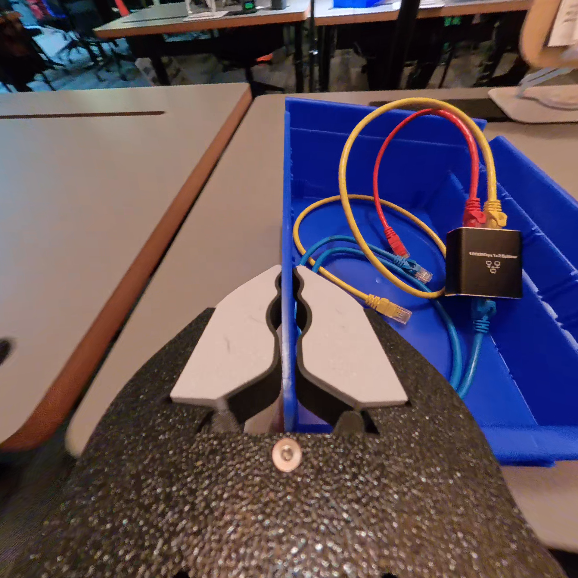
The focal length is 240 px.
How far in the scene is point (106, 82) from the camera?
3.139 m

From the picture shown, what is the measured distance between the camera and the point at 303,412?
17.3cm

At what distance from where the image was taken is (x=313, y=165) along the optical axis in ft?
0.923

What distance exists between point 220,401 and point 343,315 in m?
0.051

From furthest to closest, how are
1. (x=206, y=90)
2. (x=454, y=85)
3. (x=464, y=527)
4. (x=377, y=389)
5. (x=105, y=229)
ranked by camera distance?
(x=454, y=85), (x=206, y=90), (x=105, y=229), (x=377, y=389), (x=464, y=527)

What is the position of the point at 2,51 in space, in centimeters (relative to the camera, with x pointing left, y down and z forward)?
(232.7, -193.0, 197.2)

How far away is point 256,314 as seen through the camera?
0.091m

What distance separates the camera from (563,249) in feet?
0.580

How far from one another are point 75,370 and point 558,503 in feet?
1.239

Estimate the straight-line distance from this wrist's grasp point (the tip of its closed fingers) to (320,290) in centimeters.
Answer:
4.2

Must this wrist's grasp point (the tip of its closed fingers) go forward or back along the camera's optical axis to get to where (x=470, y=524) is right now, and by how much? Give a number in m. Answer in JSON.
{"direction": "back", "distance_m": 0.102}

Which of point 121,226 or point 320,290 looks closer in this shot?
point 320,290

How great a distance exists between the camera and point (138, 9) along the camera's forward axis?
3.150 metres

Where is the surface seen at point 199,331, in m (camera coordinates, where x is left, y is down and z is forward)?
(0.031, 0.015, 0.084)

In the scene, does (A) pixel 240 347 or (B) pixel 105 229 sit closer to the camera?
(A) pixel 240 347

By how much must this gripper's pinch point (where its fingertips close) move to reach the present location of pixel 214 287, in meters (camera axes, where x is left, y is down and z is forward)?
(0.085, 0.009, 0.133)

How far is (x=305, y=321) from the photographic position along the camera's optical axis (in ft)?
0.319

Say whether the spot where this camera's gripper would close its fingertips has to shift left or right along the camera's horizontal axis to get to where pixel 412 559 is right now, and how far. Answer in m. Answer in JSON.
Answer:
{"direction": "right", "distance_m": 0.019}

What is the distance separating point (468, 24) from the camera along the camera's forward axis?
124.0 cm

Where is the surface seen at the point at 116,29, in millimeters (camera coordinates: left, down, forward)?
(965, -1448, 1353)

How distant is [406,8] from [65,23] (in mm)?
5278

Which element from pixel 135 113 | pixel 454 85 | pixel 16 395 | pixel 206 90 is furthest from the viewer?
pixel 454 85

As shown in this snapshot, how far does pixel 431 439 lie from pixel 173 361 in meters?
0.071

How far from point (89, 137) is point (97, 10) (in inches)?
159.49

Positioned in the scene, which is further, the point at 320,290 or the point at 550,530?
the point at 550,530

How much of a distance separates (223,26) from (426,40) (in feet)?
3.572

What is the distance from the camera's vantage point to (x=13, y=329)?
23.6 cm
